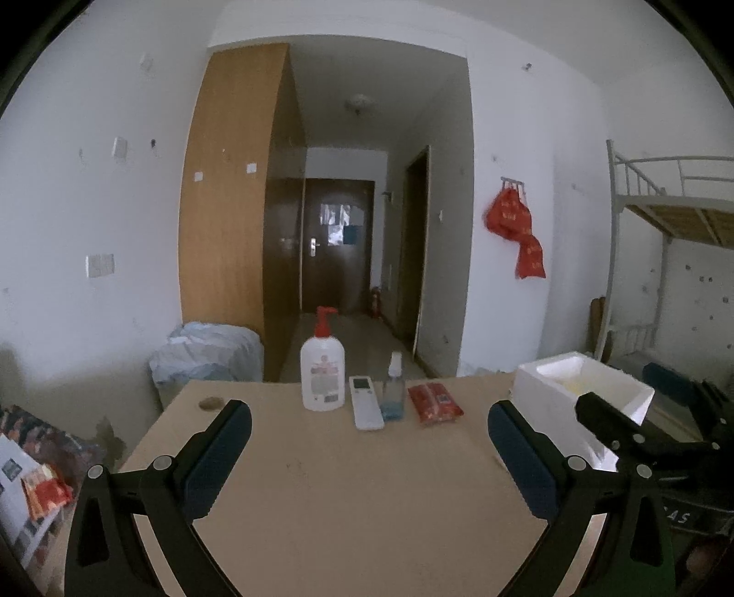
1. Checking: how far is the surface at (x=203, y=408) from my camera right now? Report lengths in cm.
46.2 cm from the camera.
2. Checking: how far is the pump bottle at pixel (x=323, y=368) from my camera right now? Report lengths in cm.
47.5 cm from the camera.
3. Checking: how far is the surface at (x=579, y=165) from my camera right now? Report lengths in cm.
153.2 cm from the camera.
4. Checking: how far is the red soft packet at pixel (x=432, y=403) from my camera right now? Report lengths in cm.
47.8 cm from the camera.
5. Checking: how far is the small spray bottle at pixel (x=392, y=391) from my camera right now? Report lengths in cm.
47.4 cm from the camera.
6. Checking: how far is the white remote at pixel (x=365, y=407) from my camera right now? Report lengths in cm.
49.3 cm from the camera.
